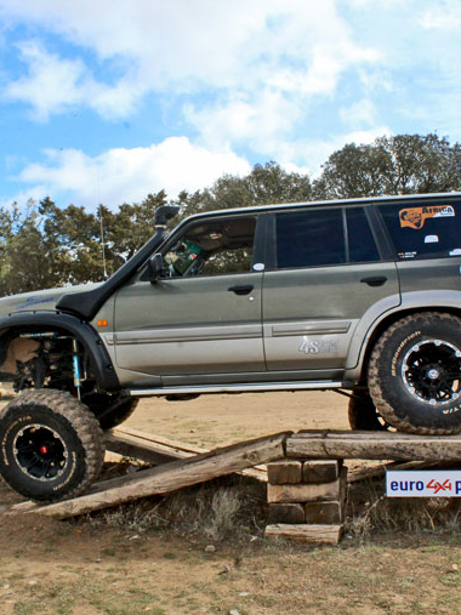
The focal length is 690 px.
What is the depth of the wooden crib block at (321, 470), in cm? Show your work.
Edges: (302, 472), (339, 471)
Real size ≈ 27.3 cm
Size in the image = √((339 - 302)² + (472 - 471)²) = 37 px
Depth = focal length × real size / size in the image = 690 × 27.3 / 37 = 509.1 cm
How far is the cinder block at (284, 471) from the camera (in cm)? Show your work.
Edges: (266, 473), (302, 472)
Real size ≈ 27.2 cm
Size in the image = √((302 - 266)² + (473 - 472)²) = 36 px
Depth = focal length × real size / size in the image = 690 × 27.2 / 36 = 521.3 cm
